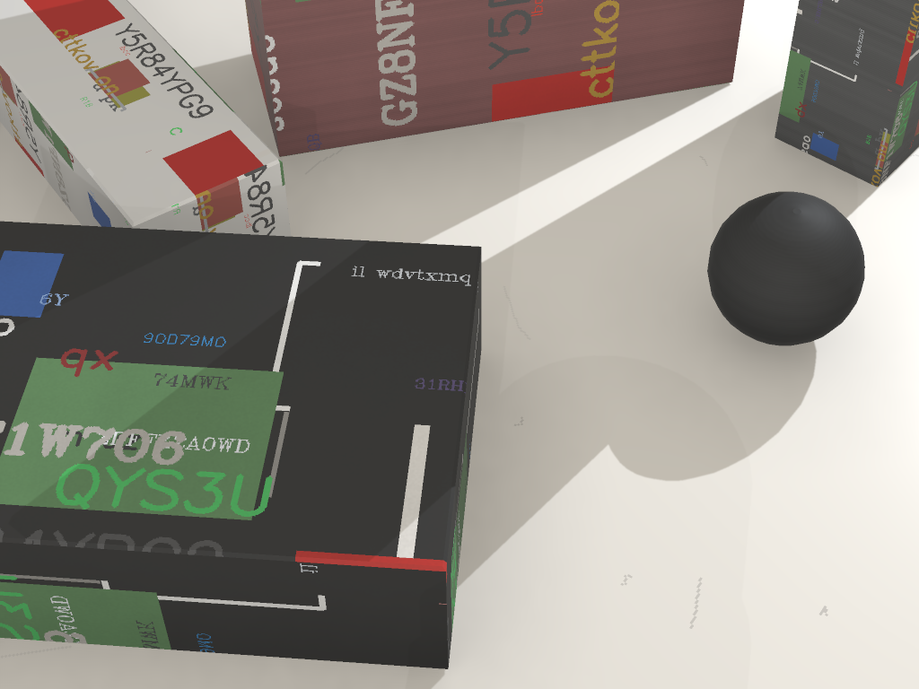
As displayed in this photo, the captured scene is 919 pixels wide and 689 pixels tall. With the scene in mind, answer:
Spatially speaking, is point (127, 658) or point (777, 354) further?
point (777, 354)

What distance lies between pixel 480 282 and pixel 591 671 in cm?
10.8

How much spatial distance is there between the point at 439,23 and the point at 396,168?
0.048 metres

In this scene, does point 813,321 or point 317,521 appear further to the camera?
point 813,321

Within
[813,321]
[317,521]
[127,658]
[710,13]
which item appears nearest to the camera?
[317,521]

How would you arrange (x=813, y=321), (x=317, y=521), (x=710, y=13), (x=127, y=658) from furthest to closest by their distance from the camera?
(x=710, y=13) > (x=813, y=321) > (x=127, y=658) > (x=317, y=521)

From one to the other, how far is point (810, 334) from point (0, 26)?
0.877 ft

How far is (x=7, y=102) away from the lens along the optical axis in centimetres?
49.3

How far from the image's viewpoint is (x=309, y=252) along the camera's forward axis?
41.2 centimetres

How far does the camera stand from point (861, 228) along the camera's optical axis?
1.568ft

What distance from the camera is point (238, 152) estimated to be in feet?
1.473

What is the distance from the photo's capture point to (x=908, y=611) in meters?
0.383

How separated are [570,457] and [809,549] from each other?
66 millimetres

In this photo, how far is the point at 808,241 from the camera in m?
0.415

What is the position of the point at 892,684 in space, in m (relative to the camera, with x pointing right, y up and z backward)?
(0.102, -0.080, -0.370)

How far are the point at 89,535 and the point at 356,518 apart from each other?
60mm

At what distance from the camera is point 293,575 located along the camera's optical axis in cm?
34.9

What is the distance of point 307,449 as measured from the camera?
36.6 cm

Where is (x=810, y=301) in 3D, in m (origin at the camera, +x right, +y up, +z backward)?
(0.093, 0.011, -0.416)

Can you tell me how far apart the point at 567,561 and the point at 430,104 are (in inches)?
6.83

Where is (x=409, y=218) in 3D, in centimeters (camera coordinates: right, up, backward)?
(-1.5, 3.9, -48.2)

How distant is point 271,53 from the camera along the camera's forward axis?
1.550ft

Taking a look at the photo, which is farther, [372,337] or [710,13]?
[710,13]
